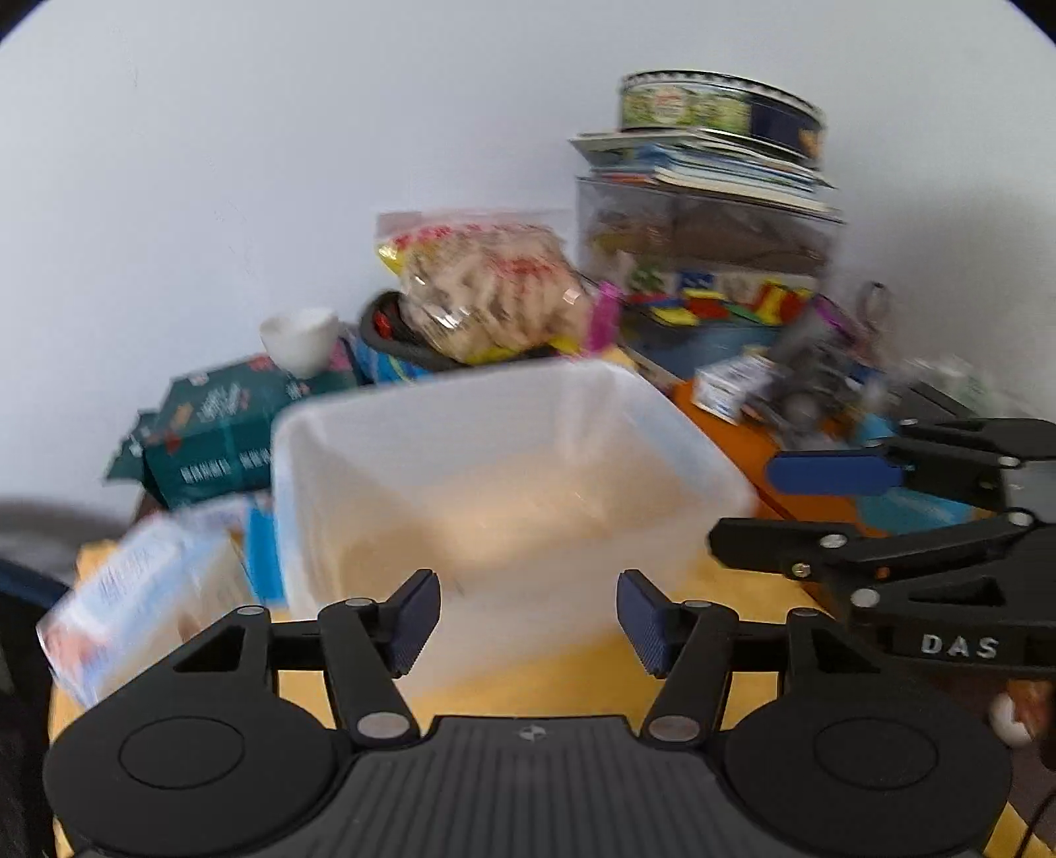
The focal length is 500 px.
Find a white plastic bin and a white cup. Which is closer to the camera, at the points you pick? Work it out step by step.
White plastic bin: at (462, 423), depth: about 36.3 cm
White cup: at (297, 337), depth: about 47.4 cm
Compare the depths: 36.3 < 47.4
Closer: white plastic bin
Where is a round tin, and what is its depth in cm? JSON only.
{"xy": [720, 109], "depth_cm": 36.1}
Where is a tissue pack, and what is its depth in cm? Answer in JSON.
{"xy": [139, 594], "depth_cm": 23.4}
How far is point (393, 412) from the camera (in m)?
0.333
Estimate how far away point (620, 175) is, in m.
0.494
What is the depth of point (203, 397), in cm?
48.8
